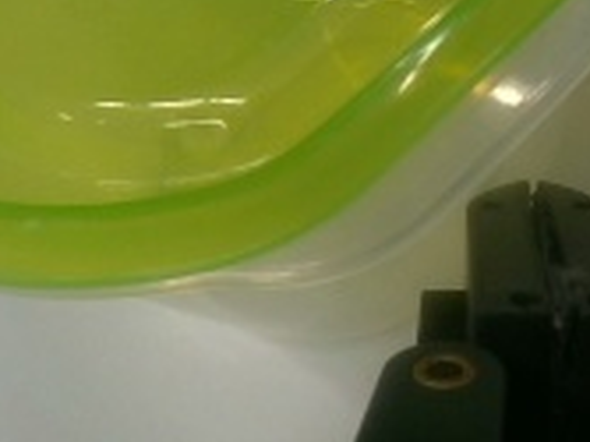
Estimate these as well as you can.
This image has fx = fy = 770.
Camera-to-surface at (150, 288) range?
13.1 cm.
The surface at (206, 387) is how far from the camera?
12.7 cm.
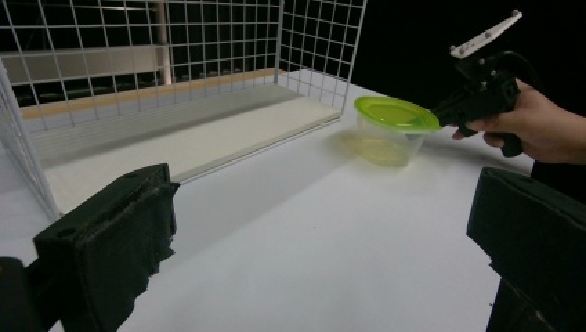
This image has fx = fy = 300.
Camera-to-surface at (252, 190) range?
30.4 cm.
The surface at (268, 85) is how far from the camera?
55.0 cm.
